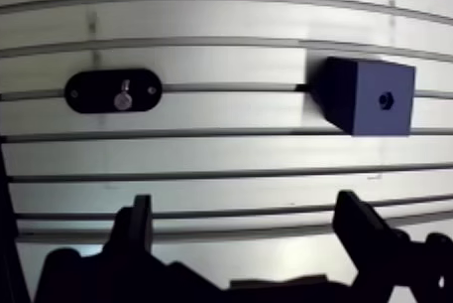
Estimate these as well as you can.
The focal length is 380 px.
**Question:** Would shoving the dark blue block at <362, 87> leftward bring it closer to the middle of the picture?
**Answer:** Yes

**Question:** If this photo were printed on thin paper and viewed from the front, which side would the black oval holder at <121, 90> be on, right or left?
**Answer:** Left

